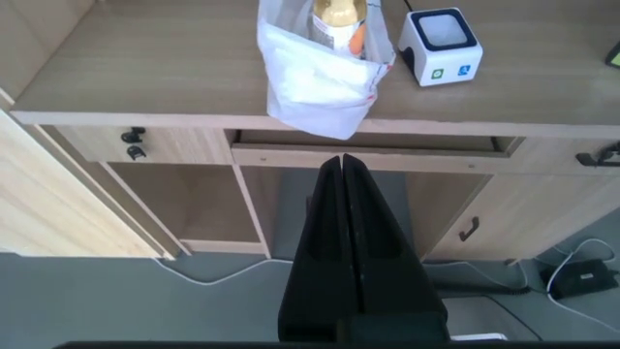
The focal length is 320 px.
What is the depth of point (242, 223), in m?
1.046
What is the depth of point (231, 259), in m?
1.089
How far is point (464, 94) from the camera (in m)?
0.503
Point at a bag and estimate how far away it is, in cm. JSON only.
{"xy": [322, 92], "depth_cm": 40.9}
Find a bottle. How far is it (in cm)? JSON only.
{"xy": [339, 15], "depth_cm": 39.7}
